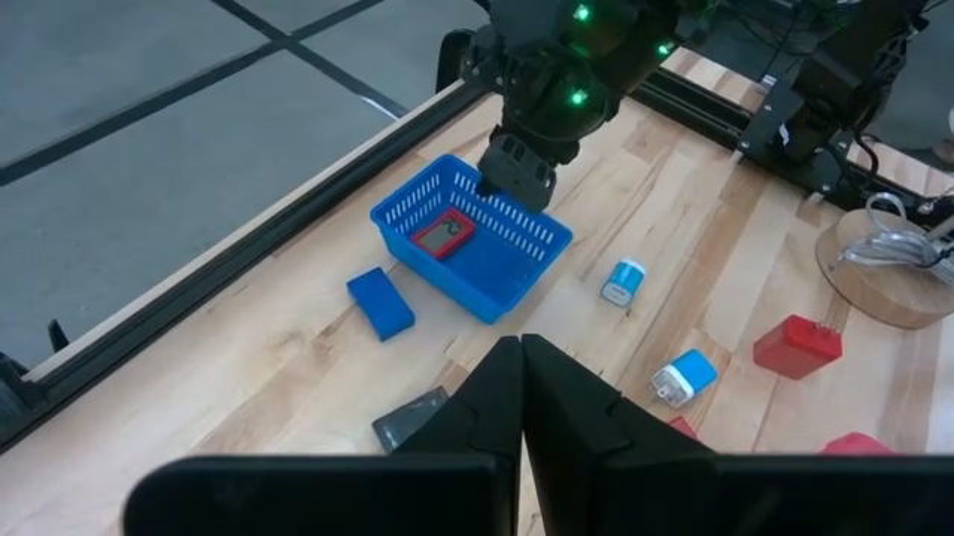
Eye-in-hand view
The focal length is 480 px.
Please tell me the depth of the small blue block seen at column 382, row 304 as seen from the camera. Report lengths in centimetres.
41.7 cm

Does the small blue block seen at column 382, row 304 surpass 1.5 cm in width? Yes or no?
yes

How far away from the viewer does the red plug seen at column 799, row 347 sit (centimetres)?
41.8 cm

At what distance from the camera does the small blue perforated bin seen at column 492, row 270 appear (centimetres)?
46.8 cm

